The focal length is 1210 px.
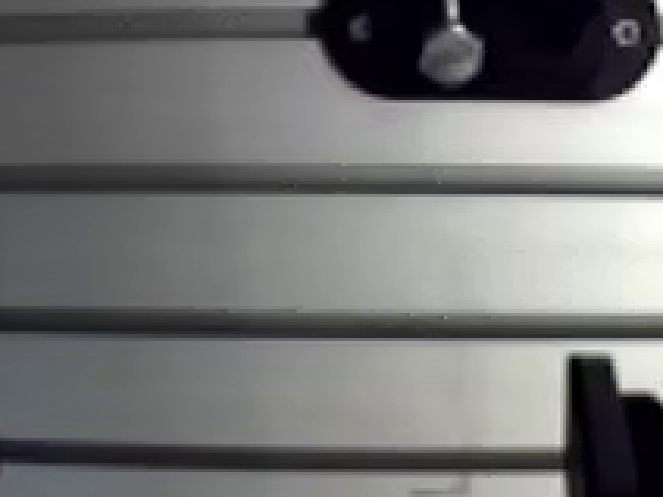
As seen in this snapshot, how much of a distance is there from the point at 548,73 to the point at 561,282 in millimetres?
74

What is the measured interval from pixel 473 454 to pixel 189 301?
0.112 metres

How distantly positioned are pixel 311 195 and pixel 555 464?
12.9cm

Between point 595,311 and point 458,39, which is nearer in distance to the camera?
point 458,39

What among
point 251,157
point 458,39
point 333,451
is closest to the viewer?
point 458,39

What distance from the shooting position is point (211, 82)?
0.381 metres

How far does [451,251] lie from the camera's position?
1.286 feet

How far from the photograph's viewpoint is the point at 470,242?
15.38 inches

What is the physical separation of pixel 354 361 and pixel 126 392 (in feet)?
0.265

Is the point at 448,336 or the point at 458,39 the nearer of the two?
the point at 458,39

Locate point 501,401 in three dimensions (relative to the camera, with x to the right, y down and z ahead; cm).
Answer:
(5.8, 5.2, 40.6)

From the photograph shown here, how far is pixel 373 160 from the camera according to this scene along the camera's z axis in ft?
1.261

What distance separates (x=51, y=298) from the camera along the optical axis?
1.324ft

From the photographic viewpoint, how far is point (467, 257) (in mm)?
392

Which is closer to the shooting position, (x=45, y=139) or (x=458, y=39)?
(x=458, y=39)

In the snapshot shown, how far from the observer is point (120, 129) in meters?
0.387

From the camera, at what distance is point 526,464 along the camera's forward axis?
0.415 meters

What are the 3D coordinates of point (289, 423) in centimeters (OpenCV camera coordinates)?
(-1.5, 6.0, 41.1)

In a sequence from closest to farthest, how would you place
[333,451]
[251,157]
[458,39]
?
[458,39], [251,157], [333,451]

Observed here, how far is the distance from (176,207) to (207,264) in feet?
0.070

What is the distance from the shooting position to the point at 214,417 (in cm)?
41.2

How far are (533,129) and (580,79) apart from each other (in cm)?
2.8

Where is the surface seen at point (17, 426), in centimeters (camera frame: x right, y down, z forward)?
(-11.4, 6.3, 41.8)
